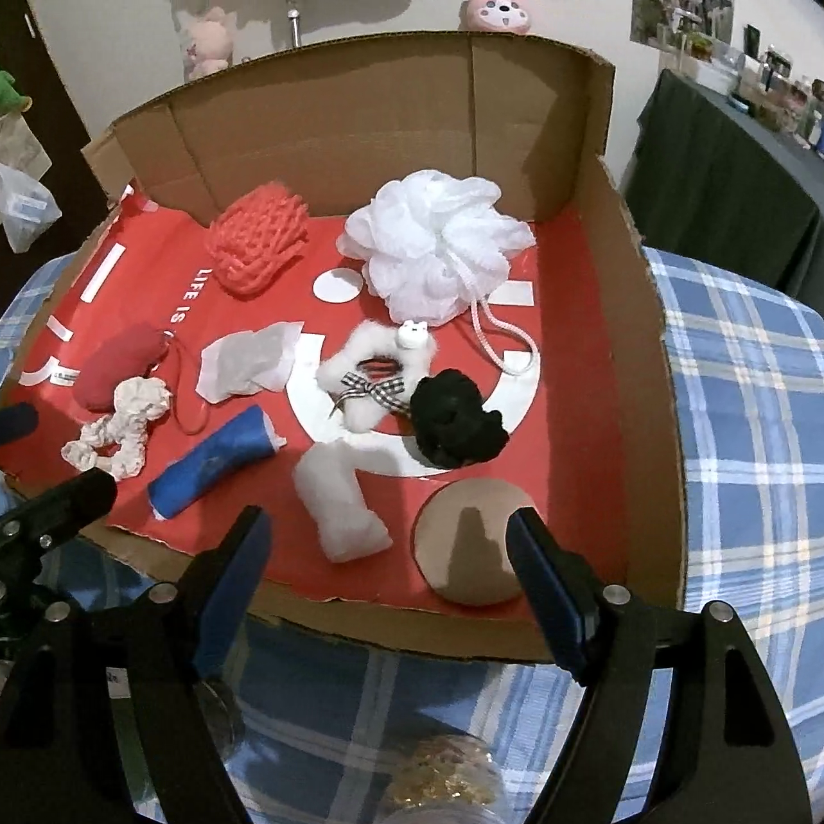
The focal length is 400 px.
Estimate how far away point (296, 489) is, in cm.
17.1
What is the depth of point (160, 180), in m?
0.256
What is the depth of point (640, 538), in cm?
10.6
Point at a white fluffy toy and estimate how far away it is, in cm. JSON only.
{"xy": [366, 401], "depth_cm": 18.4}
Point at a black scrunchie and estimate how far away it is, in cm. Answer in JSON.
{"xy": [455, 433], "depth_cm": 15.1}
